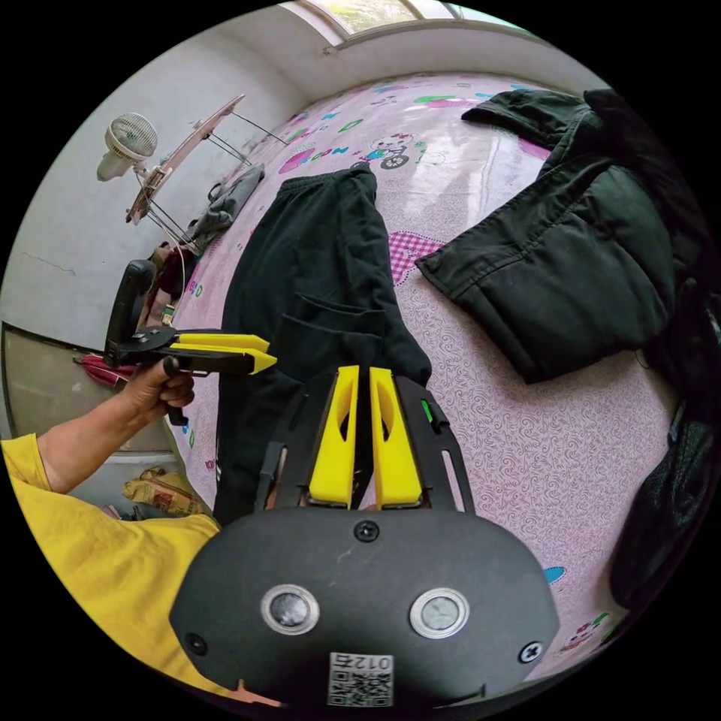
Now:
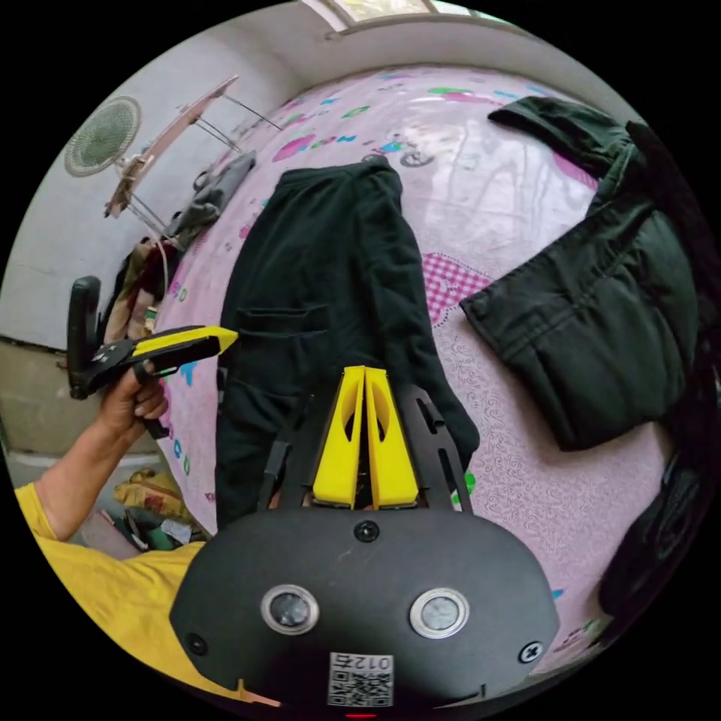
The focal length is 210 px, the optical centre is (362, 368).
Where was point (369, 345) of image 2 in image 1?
[344, 303]
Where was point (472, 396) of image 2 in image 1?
[427, 334]
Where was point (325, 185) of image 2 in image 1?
[316, 189]
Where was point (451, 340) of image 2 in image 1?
[410, 293]
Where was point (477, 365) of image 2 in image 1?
[431, 308]
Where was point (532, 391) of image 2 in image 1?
[482, 323]
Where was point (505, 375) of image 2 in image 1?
[457, 314]
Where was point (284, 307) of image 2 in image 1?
[281, 282]
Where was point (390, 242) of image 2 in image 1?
[361, 225]
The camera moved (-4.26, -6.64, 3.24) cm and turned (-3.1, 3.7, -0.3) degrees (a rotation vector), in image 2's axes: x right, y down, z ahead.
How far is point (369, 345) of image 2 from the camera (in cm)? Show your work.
Match in image 1: (344, 303)
Lens distortion: small
Corrected for the turn = (344, 303) rotated by (3.1, -3.7, 0.3) degrees = (330, 290)
Shift in y = 290 - 345 = -55 px
Pixels from centre = 290 - 368 = -78 px
Depth = (focal length × move down - pixels from centre × move ahead) / shift = (210 × (-6.64) - (-78) × 3.24) / (-55) = (-1394.4 - (-252.72)) / (-55) = -1141.68 / (-55) = 20.8 cm
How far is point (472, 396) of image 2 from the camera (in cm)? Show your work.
Match in image 1: (427, 334)
Lens distortion: too large to triangulate
Estimated depth ≈ 16.5 cm
